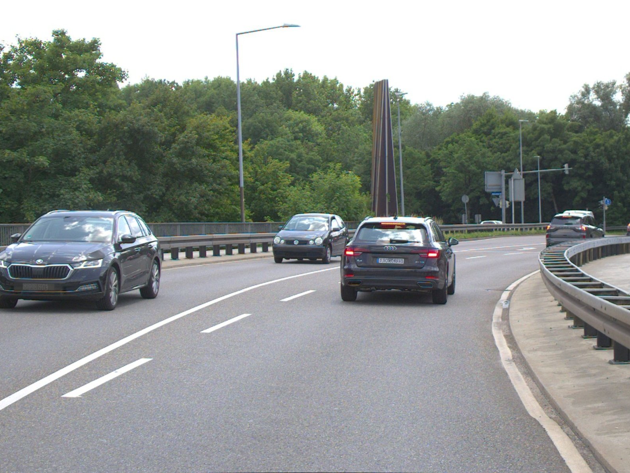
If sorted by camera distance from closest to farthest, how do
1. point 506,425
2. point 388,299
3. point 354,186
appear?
point 506,425 < point 388,299 < point 354,186

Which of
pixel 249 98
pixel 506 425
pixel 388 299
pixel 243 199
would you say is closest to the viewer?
pixel 506 425

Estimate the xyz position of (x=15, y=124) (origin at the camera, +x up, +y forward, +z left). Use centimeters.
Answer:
(421, 5111, 1138)

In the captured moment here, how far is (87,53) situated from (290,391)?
1813 inches

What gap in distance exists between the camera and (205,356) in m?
14.2

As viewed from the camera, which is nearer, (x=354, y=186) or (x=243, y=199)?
(x=243, y=199)

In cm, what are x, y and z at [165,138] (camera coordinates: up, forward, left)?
(372, 5166, 571)

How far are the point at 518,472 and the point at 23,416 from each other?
12.8 ft

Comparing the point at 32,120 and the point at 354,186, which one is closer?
the point at 32,120

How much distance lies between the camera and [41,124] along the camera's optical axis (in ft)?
162

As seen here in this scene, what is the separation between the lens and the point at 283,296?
23659 millimetres

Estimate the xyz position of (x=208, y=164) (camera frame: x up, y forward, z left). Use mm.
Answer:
(2801, 53012, 4175)

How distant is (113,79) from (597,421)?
49171mm

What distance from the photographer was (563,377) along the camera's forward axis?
1230 cm

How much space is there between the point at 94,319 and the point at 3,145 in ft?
108

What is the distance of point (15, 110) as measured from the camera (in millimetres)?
50785

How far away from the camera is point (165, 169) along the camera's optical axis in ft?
179

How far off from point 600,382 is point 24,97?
4142 cm

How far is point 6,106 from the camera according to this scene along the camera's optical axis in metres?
50.6

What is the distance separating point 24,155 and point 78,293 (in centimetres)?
2958

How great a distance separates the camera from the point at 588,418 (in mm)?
9872

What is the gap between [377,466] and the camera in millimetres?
8264

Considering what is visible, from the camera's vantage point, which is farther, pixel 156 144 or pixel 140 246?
pixel 156 144
